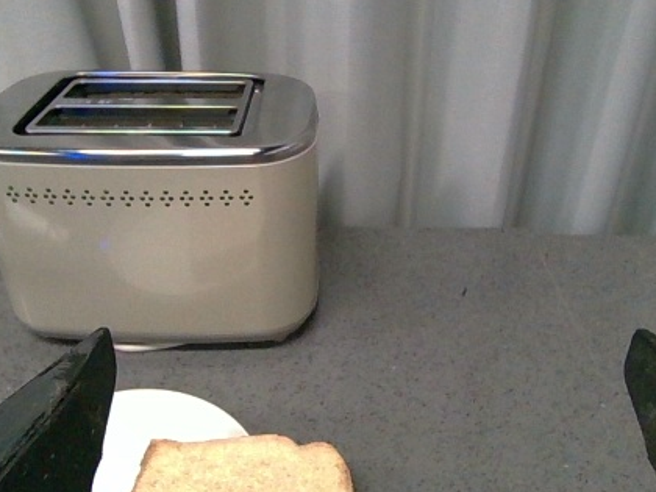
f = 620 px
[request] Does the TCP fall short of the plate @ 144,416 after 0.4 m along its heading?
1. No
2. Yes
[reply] 1
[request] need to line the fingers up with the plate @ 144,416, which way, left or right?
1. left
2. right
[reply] 1
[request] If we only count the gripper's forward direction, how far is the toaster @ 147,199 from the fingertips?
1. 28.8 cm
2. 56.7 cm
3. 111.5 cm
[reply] 1
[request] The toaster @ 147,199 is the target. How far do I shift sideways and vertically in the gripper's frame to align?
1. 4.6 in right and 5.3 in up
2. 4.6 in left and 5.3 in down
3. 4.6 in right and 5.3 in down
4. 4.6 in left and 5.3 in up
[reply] 2
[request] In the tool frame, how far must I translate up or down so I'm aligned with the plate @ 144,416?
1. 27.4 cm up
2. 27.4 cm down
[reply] 2
